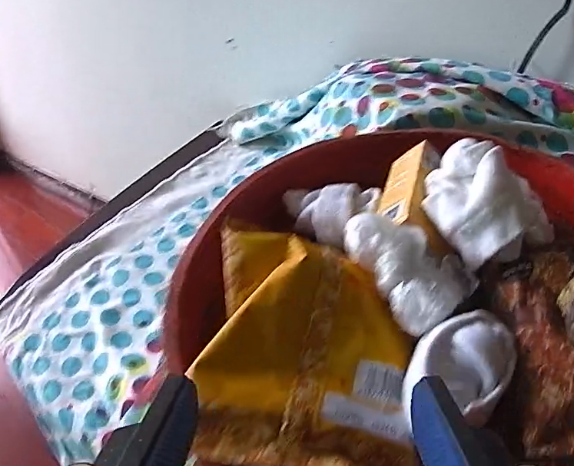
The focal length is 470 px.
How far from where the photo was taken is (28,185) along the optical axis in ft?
5.16

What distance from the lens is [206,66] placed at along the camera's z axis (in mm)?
740

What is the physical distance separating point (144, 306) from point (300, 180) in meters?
0.25

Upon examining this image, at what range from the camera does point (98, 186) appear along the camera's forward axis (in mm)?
1261

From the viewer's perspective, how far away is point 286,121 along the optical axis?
621mm

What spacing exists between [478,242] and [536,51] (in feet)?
1.09

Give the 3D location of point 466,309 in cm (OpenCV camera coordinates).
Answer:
(9.8, 4.1, 24.3)

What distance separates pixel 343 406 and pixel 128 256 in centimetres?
41.8

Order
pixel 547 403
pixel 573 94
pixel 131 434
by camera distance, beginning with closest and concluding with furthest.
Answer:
pixel 131 434
pixel 547 403
pixel 573 94

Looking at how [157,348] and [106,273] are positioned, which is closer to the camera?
[157,348]

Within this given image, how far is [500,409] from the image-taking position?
19.4 centimetres

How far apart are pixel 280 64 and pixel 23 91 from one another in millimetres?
980

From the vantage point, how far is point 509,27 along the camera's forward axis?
43.5cm

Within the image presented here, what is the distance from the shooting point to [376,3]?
1.682ft

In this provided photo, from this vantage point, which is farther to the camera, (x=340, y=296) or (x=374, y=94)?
(x=374, y=94)

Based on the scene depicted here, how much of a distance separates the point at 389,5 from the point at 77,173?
109.3 centimetres

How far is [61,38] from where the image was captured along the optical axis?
938 mm

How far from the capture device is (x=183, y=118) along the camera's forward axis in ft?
2.81

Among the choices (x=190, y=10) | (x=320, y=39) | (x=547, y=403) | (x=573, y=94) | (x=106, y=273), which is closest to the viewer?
(x=547, y=403)

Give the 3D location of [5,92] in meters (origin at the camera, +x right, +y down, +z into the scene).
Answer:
(-0.917, -0.467, 1.299)

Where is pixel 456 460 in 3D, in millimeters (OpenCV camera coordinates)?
(32, 43, 78)

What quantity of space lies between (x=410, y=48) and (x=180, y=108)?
47.1 centimetres

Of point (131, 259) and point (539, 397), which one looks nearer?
point (539, 397)
